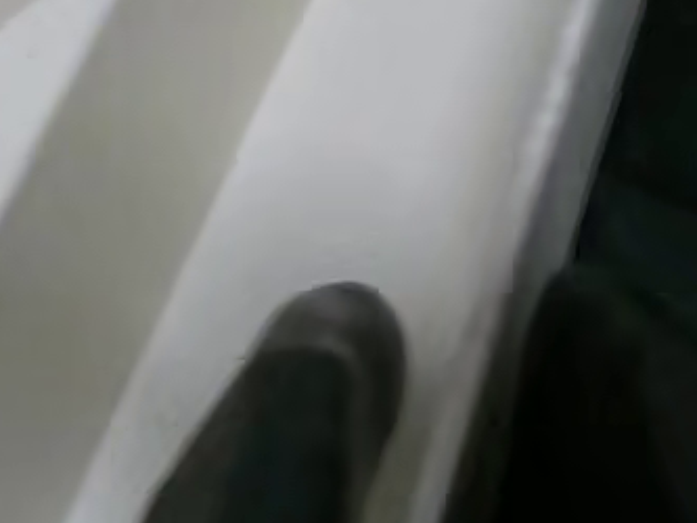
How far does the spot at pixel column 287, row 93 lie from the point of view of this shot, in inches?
5.9in
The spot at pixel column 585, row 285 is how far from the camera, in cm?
8.2cm
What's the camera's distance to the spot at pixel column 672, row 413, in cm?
6.4cm
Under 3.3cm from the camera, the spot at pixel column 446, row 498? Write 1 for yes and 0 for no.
0
